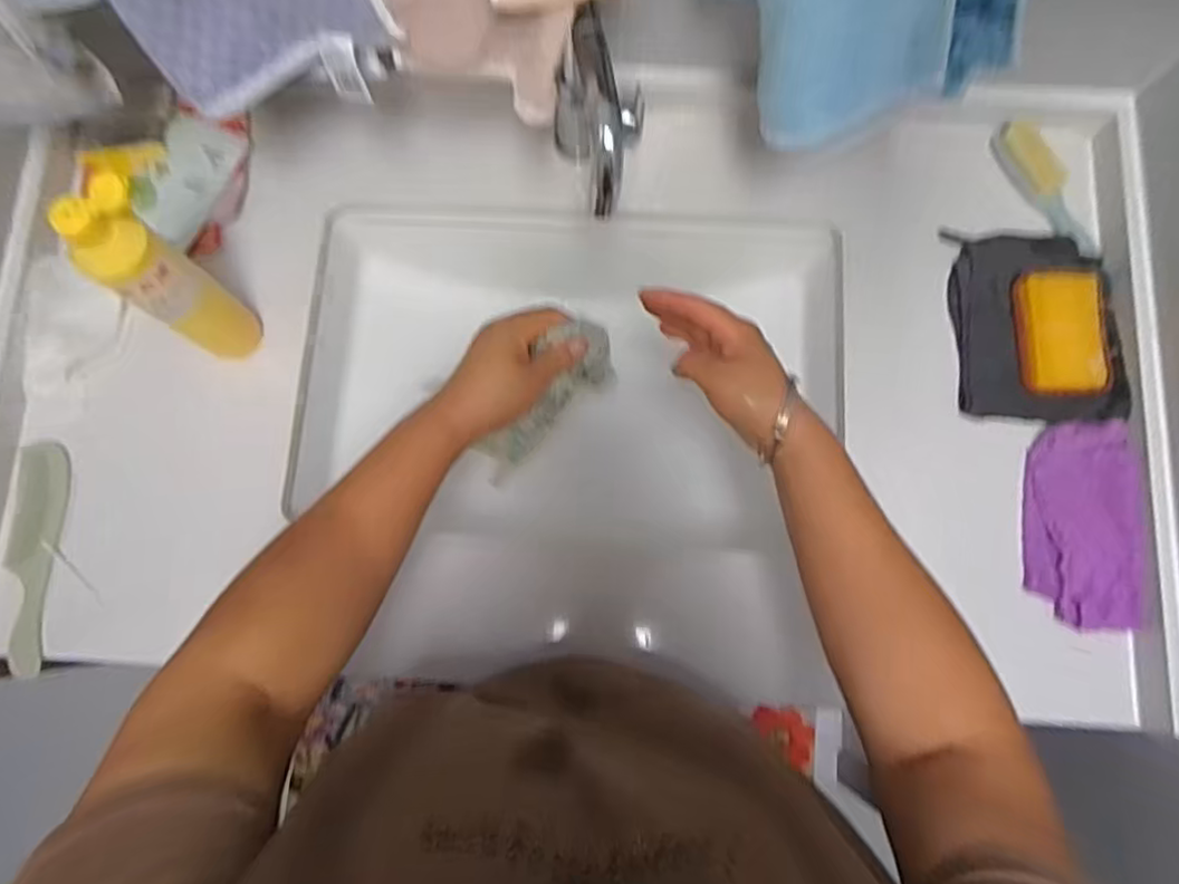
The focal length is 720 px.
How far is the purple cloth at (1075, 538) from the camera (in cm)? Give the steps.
Edge pixels: (1083, 422), (1083, 631)
Actual size ≈ 18.5 cm
Apparent size = 631 - 422 = 209 px
Distance = focal length · actual size / apparent size = 720 · 18.5 / 209 = 63.7 cm
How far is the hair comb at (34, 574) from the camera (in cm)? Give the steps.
Edge pixels: (49, 441), (13, 677)
Actual size ≈ 21.8 cm
Apparent size = √((49 - 13)² + (677 - 441)²) = 239 px
Distance = focal length · actual size / apparent size = 720 · 21.8 / 239 = 65.7 cm
